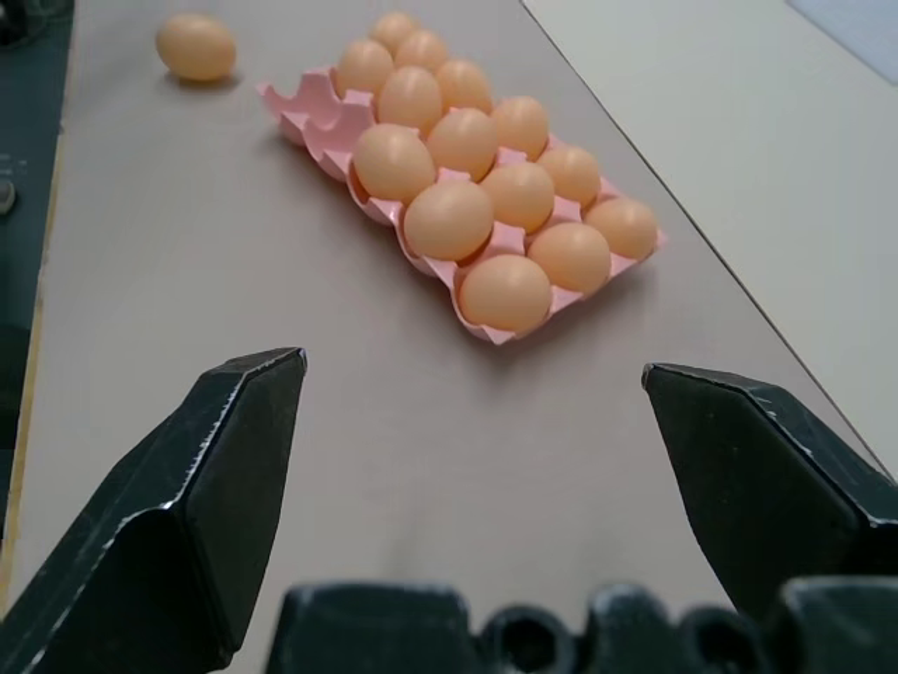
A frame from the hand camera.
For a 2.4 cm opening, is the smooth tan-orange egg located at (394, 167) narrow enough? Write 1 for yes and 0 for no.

0

